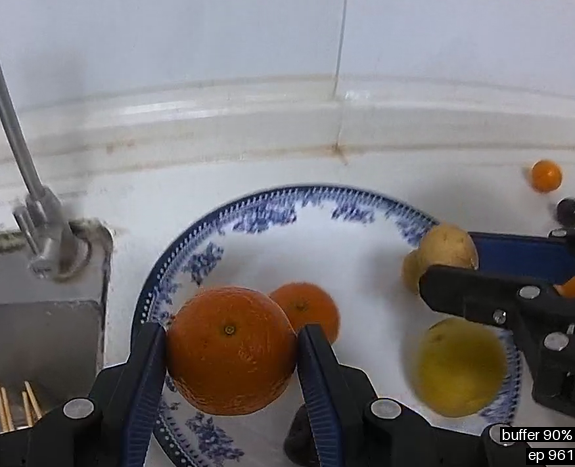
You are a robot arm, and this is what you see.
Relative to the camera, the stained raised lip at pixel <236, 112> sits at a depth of 29.5 cm.
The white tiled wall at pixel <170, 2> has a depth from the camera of 23.1 cm.
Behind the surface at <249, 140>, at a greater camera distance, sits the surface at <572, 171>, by 6.0 cm.
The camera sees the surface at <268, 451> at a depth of 16.4 cm.
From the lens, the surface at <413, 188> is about 31.6 cm away.
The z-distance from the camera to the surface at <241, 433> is 16.9 cm.
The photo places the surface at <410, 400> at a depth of 19.0 cm.
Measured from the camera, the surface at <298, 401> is 18.6 cm away.
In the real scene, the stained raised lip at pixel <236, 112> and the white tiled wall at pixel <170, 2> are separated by 9.8 cm, point to point.
